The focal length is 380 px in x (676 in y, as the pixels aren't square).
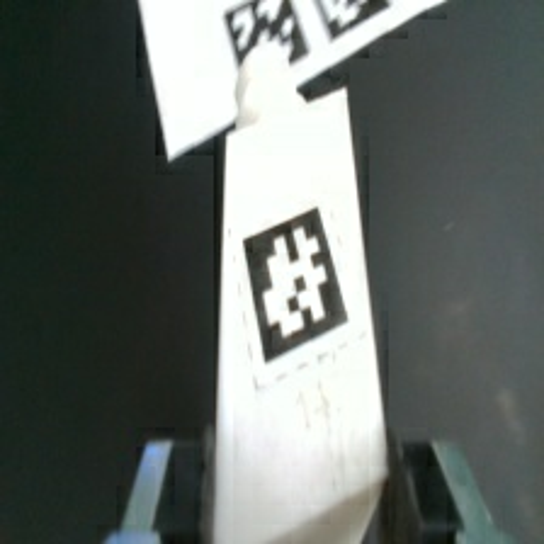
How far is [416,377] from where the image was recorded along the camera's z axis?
18.5 centimetres

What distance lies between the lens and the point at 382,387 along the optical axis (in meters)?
0.184

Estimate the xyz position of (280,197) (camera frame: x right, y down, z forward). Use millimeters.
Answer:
(1, -10, 97)

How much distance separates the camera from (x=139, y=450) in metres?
0.182

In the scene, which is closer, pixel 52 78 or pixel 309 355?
pixel 309 355

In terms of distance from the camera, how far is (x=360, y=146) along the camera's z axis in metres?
0.233

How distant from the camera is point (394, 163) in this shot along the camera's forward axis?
0.747 feet

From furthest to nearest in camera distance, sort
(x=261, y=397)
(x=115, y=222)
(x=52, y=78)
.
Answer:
(x=52, y=78) > (x=115, y=222) > (x=261, y=397)

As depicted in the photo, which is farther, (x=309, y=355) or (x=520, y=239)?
(x=520, y=239)

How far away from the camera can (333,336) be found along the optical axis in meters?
0.086

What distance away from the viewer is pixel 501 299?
0.640 ft

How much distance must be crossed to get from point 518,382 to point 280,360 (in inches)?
5.91

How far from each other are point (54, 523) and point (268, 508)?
14.2 cm

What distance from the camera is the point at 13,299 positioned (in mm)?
212

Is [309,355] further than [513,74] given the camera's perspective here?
No

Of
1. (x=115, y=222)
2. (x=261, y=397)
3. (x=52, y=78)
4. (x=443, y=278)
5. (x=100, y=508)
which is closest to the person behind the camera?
(x=261, y=397)

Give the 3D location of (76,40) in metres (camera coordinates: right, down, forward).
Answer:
(-0.144, -0.092, 0.278)

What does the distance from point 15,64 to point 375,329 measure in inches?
10.53

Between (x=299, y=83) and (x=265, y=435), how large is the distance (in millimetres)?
192

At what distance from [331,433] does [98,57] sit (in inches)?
10.06

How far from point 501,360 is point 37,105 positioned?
0.957 ft

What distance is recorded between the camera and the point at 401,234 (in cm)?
21.2

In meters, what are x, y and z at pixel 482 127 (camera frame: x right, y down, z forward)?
(0.125, -0.048, 0.233)
